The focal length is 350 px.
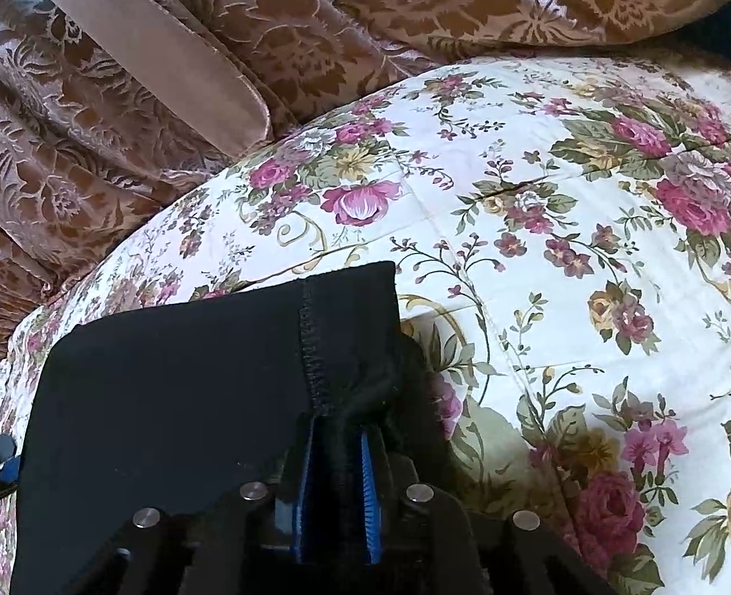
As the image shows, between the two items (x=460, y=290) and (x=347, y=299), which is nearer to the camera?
(x=347, y=299)

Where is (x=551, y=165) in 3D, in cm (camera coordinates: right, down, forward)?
(13.5, -9.7, 21.3)

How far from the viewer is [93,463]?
142 mm

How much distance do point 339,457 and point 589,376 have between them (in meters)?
0.11

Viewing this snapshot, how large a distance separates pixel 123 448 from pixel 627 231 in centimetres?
31.4

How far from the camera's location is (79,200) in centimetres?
39.5

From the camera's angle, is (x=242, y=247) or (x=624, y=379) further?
(x=242, y=247)

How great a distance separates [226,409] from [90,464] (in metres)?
0.11

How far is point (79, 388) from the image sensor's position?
173mm

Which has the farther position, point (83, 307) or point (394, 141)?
point (83, 307)

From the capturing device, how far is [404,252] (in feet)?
0.71

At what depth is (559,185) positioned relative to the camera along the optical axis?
20.2 cm

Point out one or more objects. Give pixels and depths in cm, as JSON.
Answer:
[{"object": "bed", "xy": [537, 233], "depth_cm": 18.6}]

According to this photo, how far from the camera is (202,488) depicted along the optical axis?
0.13 meters

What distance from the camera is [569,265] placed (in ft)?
0.54

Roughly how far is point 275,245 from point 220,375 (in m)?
0.14

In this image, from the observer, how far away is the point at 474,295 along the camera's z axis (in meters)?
0.18

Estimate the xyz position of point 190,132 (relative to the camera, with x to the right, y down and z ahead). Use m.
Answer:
(-0.256, -0.257, 0.437)
